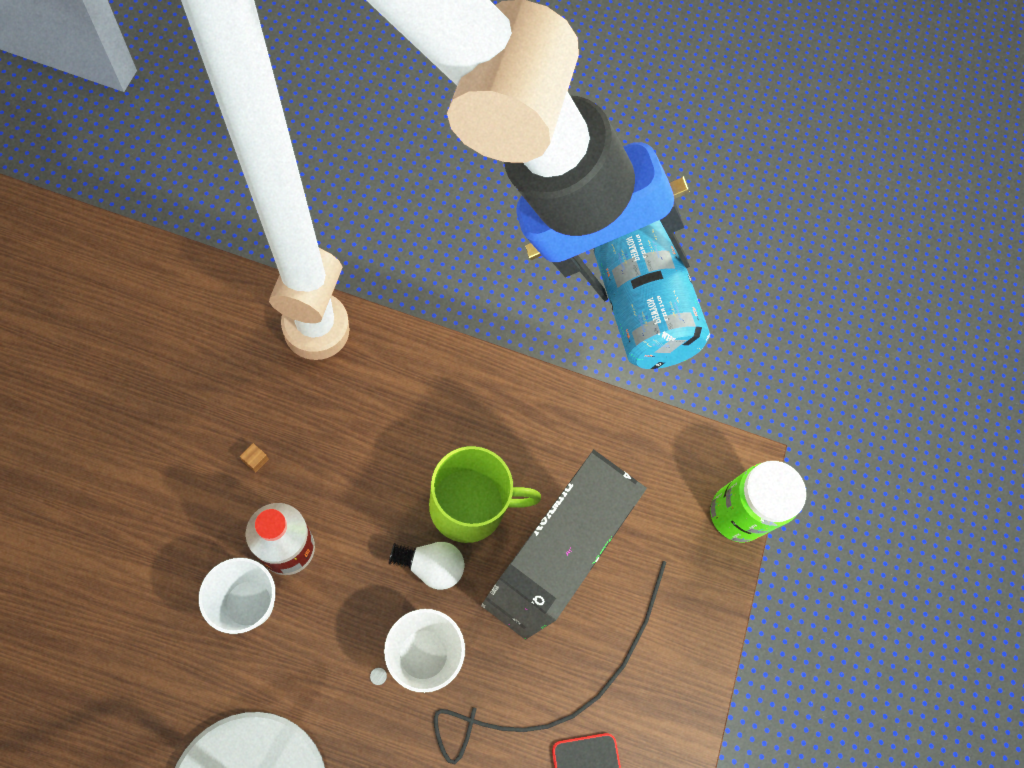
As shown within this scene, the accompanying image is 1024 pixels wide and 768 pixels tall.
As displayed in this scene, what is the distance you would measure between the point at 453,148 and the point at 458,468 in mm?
1153

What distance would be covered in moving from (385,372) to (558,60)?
66.0 cm

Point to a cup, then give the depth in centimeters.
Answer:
(237, 595), 100.4 centimeters

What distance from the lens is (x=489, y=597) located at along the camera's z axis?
3.111ft

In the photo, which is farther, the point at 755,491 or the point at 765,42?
the point at 765,42

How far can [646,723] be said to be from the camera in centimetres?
101.0

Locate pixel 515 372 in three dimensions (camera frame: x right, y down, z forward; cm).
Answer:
(0.4, -1.4, 113.7)

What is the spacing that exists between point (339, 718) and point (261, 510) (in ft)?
0.802

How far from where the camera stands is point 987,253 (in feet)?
6.865

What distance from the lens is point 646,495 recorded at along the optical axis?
1.101m

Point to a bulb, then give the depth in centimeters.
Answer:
(431, 563), 99.4 centimeters

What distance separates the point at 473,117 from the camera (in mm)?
508

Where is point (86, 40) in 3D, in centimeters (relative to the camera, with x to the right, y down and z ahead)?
(-87.1, -70.3, 184.7)

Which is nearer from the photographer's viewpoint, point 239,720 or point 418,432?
point 239,720

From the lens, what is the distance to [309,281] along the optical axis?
95.5 cm

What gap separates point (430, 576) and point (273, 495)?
8.37 inches

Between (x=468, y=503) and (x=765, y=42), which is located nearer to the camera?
(x=468, y=503)

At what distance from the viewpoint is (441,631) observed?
99.4 cm

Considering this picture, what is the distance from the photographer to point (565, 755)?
98.1cm
